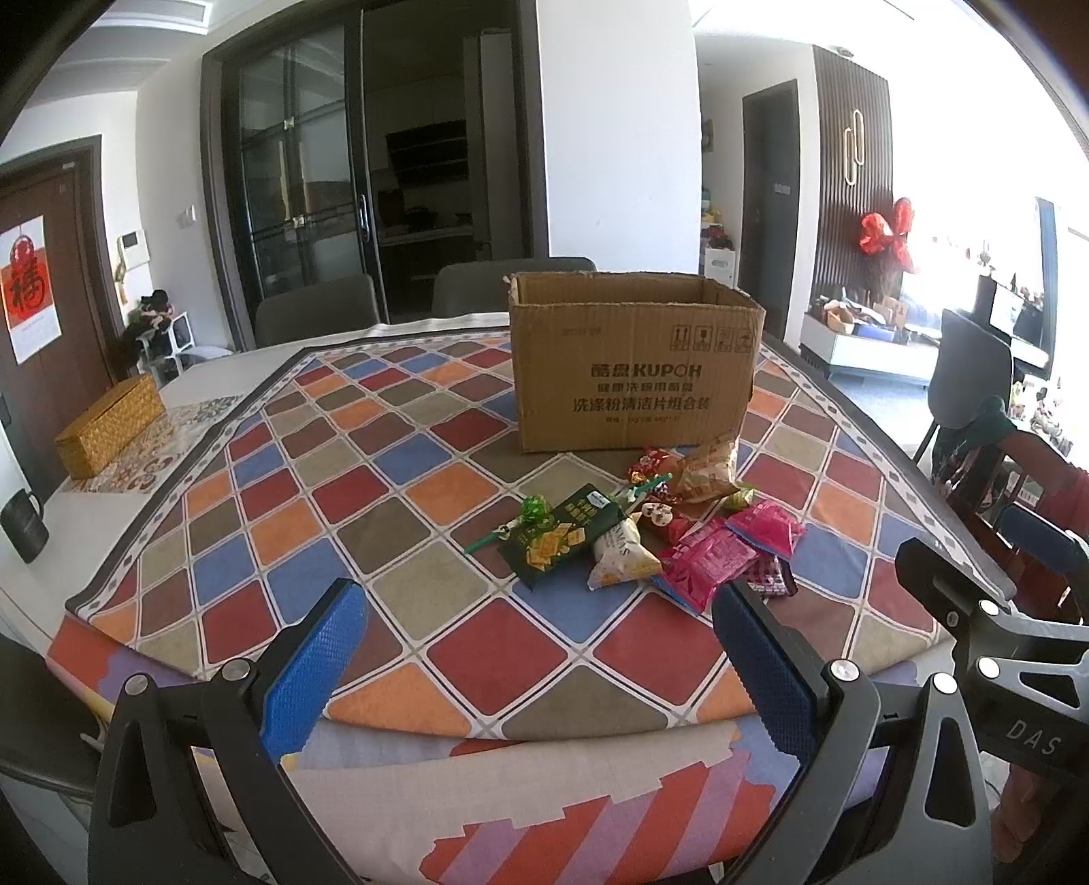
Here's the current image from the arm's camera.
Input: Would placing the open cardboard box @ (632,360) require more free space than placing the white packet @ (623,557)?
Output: yes
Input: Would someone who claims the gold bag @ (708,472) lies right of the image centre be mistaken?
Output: no
